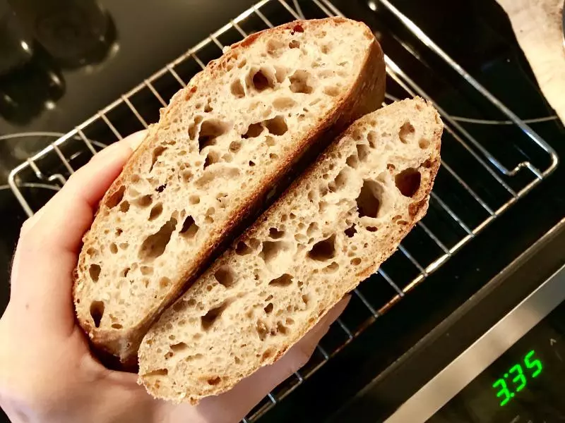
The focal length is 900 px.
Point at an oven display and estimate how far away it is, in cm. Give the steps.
Location: (518, 378)
Opposite edges: (497, 397), (537, 358)
Apparent span = sqrt((537 - 497)**2 + (397 - 358)**2) = 56 px
Physical span ~ 2.9 cm
Depth = focal length * physical span / apparent span = 900 * 2.9 / 56 = 46.6 cm
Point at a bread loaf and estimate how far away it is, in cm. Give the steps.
Location: (215, 167)
Opposite edges: (80, 322), (351, 20)
Apparent span = sqrt((351 - 80)**2 + (322 - 20)**2) = 406 px
Physical span ~ 19.3 cm
Depth = focal length * physical span / apparent span = 900 * 19.3 / 406 = 42.8 cm
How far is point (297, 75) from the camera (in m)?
0.434
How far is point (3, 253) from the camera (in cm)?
52.4
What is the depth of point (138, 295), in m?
0.417
